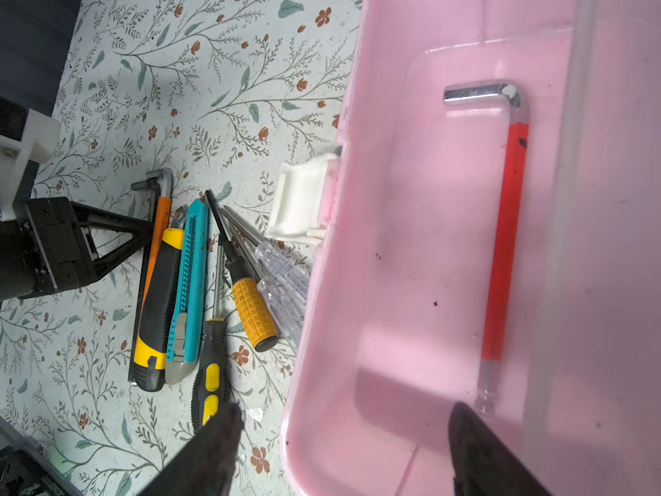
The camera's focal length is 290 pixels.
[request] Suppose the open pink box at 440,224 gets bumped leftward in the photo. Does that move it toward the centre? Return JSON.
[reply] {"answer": "yes"}
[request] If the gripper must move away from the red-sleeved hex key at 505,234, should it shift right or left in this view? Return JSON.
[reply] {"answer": "left"}
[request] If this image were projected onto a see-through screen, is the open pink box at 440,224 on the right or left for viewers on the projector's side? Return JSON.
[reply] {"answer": "right"}
